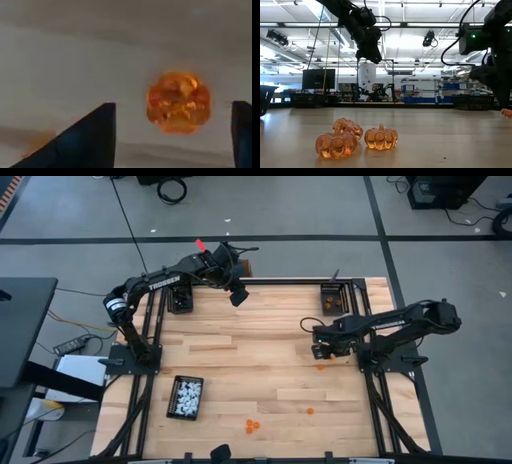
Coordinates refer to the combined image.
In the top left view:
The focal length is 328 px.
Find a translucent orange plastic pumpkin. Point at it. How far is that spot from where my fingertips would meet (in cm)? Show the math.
Where the fingertips would meet: at (175, 113), depth ≈ 10.9 cm
Translucent orange plastic pumpkin: at (179, 101), depth ≈ 11.4 cm
Forward = object depth - fingertip depth = 11.4 - 10.9 = 0.5 cm
Right of the fingertips ≈ 0.2 cm
Down from the fingertips ≈ -0.3 cm
Straight-line distance = √(forward² + right² + down²) = √(0.5² + 0.2² + (-0.3)²) = 0.6 cm
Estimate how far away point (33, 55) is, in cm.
11.6
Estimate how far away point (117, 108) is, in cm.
12.4
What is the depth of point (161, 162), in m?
0.134
